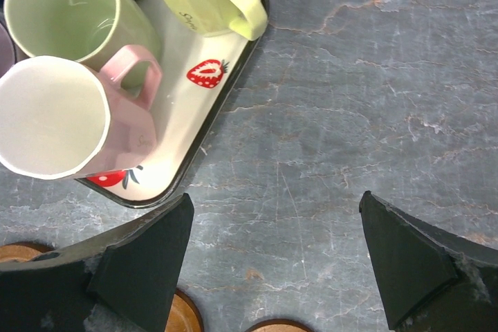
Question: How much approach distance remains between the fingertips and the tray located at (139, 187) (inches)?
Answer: 3.8 inches

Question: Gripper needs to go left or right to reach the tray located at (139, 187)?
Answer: left

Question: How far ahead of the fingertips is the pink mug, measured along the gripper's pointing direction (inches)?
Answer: 4.2 inches

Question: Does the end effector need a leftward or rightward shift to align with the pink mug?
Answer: left

